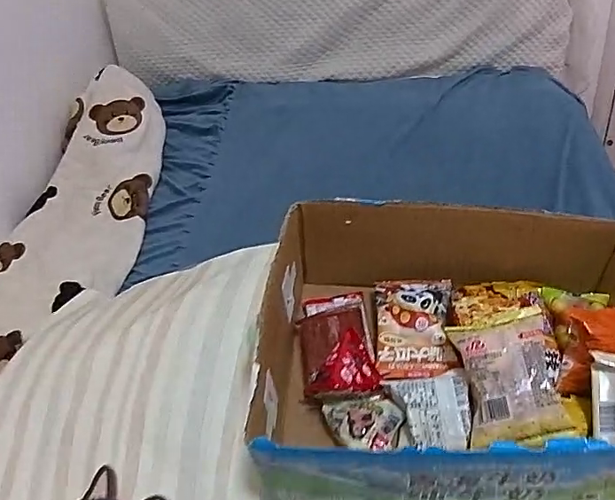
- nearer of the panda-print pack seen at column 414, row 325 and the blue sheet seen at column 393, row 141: panda-print pack
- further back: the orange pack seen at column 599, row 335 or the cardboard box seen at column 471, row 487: orange pack
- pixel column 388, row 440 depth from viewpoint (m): 0.395
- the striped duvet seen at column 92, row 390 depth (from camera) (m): 0.490
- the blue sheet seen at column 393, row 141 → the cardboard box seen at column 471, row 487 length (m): 1.078
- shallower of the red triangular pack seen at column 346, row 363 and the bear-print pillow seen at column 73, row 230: red triangular pack
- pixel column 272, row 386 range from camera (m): 0.406
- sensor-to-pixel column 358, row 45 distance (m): 1.571
